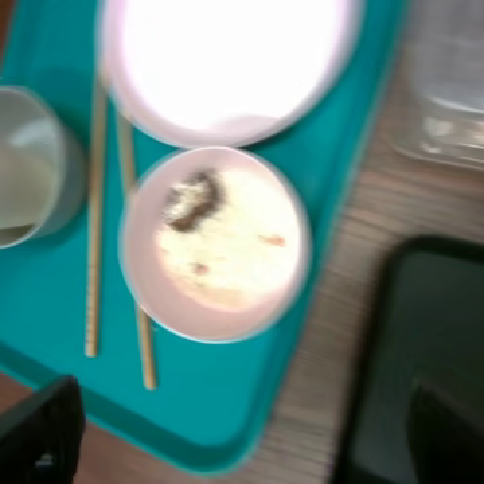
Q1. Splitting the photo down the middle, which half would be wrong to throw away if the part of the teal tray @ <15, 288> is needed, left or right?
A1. Left

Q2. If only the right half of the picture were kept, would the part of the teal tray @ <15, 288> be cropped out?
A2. Yes

